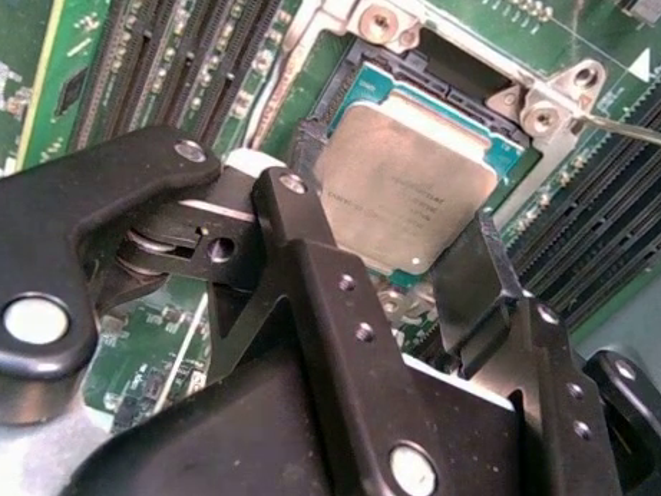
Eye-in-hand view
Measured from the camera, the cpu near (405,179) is 14 cm away.
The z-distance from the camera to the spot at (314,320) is 8 cm.
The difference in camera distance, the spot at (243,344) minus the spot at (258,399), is 3 cm.
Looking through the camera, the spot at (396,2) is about 12 cm away.
